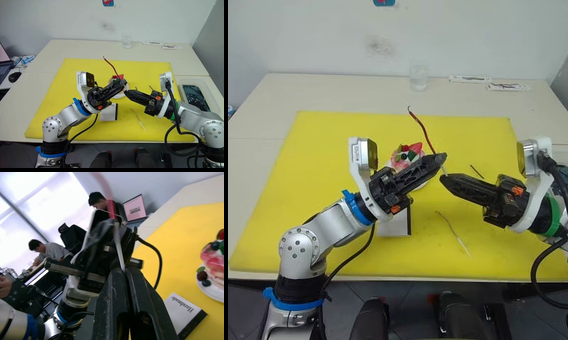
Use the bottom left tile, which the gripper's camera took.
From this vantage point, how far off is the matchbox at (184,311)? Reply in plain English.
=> The distance between the lens and the matchbox at (184,311) is 23.2 cm.
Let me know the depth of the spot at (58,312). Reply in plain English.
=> The spot at (58,312) sits 29.2 cm from the camera.
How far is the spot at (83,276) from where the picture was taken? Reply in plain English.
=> The camera sees the spot at (83,276) at a depth of 14.8 cm.
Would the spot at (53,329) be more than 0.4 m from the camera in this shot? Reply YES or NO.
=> NO
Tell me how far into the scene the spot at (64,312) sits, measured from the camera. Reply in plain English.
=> From the lens, the spot at (64,312) is about 27.8 cm away.
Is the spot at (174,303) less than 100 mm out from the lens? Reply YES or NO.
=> NO
